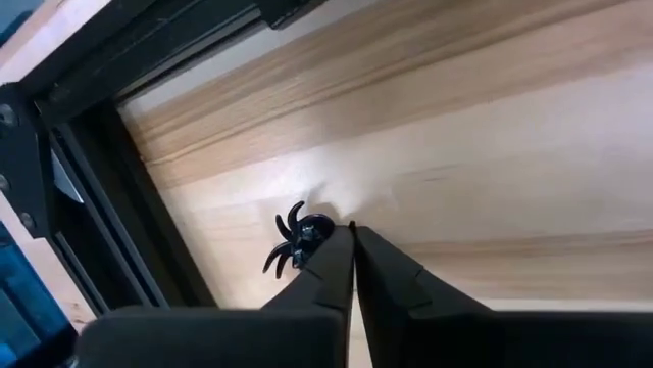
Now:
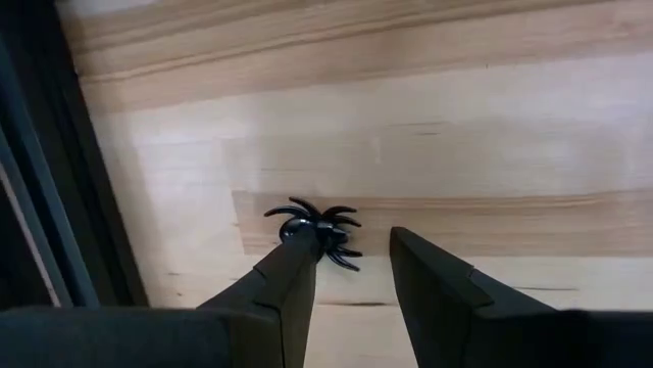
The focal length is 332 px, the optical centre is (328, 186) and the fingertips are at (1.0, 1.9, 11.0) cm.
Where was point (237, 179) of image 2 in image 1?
[274, 233]
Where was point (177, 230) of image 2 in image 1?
[238, 277]
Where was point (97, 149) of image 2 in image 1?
[169, 216]
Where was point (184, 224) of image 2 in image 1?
[242, 270]
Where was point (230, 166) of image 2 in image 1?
[266, 222]
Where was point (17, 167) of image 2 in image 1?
[110, 234]
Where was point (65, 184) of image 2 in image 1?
[143, 244]
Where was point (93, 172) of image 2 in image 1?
[168, 236]
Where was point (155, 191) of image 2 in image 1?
[215, 247]
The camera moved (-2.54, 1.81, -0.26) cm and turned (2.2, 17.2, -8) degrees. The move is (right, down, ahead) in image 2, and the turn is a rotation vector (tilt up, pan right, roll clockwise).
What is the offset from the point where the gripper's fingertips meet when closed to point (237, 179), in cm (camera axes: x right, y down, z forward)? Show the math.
Same point in image 1: (274, 233)
Lens distortion: small
With the camera's turn undone = (274, 233) rotated by (-2.2, -17.2, 8) degrees = (154, 235)
Shift in x = 154 − 237 = -83 px
Pixels from centre = 154 − 328 = -174 px
Depth = (focal length × move right − pixels from centre × move ahead) / shift = (332 × (-2.54) − (-174) × (-0.26)) / (-83) = (-843.28 − 45.24) / (-83) = -888.52 / (-83) = 10.7 cm
Right of the camera = (x − centre x) × depth / focal length = (237 − 328) × 10.7 / 332 = -2.9 cm
Down from the camera = (y − centre y) × depth / focal length = (179 − 186) × 10.7 / 332 = -0.2 cm
Offset = (right, down, depth) − fingertips = (-2.9, -0.2, 10.7) − (1.0, 1.9, 11.0) = (-3.9, -2.1, -0.3) cm
Between the fingers? no
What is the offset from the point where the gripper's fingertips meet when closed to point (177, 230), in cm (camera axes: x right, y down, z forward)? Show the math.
Same point in image 1: (238, 277)
Lens distortion: small
With the camera's turn undone = (238, 277) rotated by (-2.2, -17.2, 8) degrees = (100, 282)
Shift in x = 100 − 177 = -77 px
Pixels from centre = 100 − 328 = -228 px
Depth = (focal length × move right − pixels from centre × move ahead) / shift = (332 × (-2.54) − (-228) × (-0.26)) / (-77) = (-843.28 − 59.28) / (-77) = -902.56 / (-77) = 11.7 cm
Right of the camera = (x − centre x) × depth / focal length = (177 − 328) × 11.7 / 332 = -5.3 cm
Down from the camera = (y − centre y) × depth / focal length = (230 − 186) × 11.7 / 332 = 1.6 cm
Offset = (right, down, depth) − fingertips = (-5.3, 1.6, 11.7) − (1.0, 1.9, 11.0) = (-6.3, -0.3, 0.7) cm
Between the fingers? no
